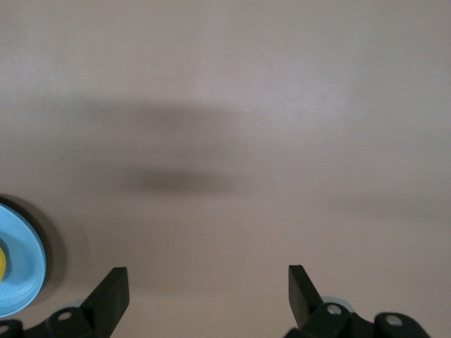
gripper approach offset of the blue plate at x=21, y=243 = 9.5in
the blue plate side-to-side offset from the jaws = left 11.8in
